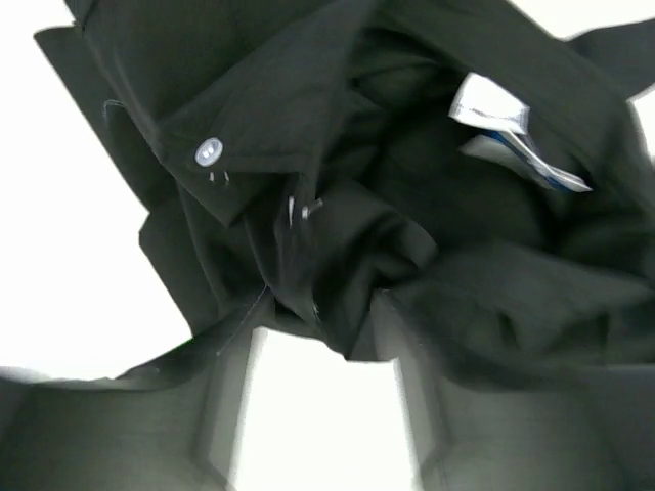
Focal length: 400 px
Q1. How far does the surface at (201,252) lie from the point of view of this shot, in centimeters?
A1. 23.6 cm

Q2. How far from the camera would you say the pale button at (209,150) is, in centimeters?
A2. 16.9 cm

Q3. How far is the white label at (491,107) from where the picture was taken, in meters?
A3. 0.206 m

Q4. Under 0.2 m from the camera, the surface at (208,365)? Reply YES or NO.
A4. YES

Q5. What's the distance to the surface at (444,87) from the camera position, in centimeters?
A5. 22.7 cm

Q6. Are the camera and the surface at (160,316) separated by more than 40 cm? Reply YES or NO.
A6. NO

